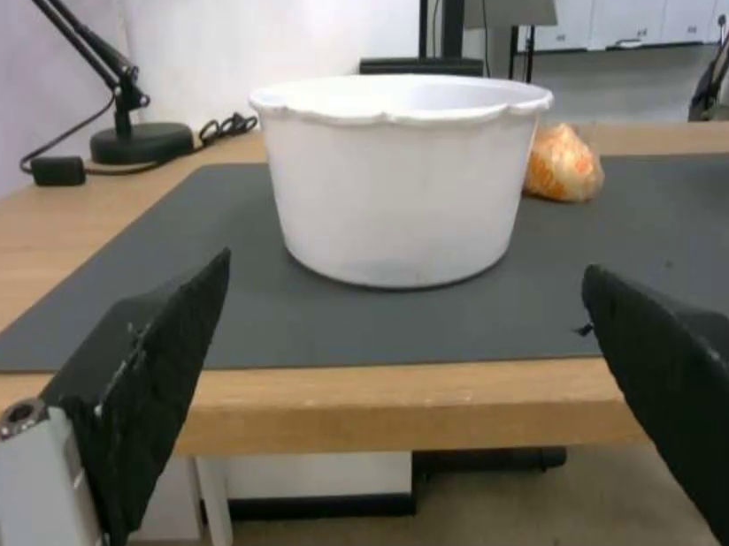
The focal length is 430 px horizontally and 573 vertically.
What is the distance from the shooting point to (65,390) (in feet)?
0.26

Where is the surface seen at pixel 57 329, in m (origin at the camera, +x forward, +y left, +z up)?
(0.282, 0.201, -0.028)

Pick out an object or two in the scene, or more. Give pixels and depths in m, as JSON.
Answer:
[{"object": "white round bowl", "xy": [401, 179], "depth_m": 0.272}]

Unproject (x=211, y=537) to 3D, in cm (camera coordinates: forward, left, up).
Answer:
(110.0, 39.1, -51.1)

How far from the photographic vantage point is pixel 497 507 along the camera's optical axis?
122.4 cm

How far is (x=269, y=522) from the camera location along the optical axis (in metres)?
1.20

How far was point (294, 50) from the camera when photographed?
81.4 centimetres

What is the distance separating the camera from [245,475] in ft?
3.75

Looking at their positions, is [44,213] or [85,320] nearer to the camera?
[85,320]

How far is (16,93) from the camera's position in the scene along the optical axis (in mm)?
811

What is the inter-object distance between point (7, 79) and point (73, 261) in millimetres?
655

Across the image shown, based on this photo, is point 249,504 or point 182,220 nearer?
point 182,220

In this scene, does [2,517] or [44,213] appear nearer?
[2,517]

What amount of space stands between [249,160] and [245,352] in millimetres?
431

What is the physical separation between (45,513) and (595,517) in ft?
4.65

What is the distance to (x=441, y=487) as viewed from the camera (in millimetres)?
1278

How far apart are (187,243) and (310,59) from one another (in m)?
0.52

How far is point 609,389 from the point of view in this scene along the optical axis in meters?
0.22
